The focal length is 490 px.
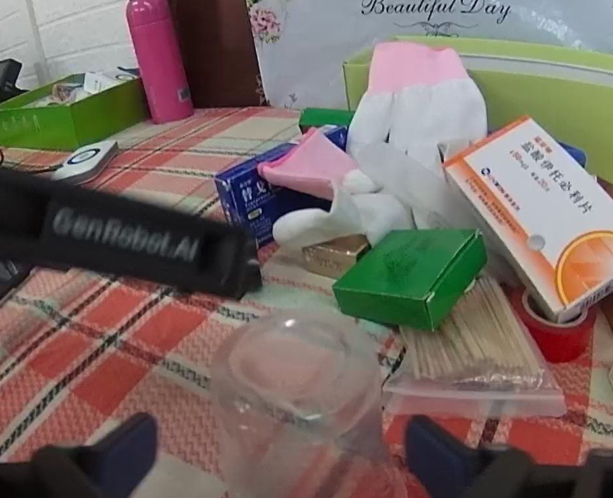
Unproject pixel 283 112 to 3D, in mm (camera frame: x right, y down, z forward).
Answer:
(-27, -173, 603)

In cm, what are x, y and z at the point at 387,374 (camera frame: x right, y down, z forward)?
(3.8, 5.7, 22.0)

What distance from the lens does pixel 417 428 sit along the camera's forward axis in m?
0.12

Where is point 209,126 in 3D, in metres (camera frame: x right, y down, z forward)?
(-0.119, -0.155, 0.593)

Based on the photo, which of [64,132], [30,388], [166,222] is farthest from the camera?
[64,132]

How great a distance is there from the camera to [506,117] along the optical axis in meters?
0.36

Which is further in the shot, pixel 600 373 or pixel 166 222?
pixel 600 373

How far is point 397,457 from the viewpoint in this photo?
0.18 m

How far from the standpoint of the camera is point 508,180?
0.827 ft

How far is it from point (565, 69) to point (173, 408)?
19.00 inches

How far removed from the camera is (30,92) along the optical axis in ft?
2.53

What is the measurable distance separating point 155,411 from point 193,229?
0.429ft

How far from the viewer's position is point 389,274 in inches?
9.54

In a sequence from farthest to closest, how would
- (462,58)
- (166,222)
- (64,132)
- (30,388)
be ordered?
1. (64,132)
2. (462,58)
3. (30,388)
4. (166,222)

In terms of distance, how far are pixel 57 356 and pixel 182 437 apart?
0.11 m

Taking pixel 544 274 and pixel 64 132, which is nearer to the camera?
pixel 544 274

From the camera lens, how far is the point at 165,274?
0.12 meters

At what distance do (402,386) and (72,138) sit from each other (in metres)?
0.58

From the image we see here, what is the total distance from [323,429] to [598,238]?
0.559ft

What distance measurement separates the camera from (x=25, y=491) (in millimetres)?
73

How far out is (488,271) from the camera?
10.21 inches

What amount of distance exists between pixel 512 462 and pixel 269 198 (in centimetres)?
26.4

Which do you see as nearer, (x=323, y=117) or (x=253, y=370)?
(x=253, y=370)
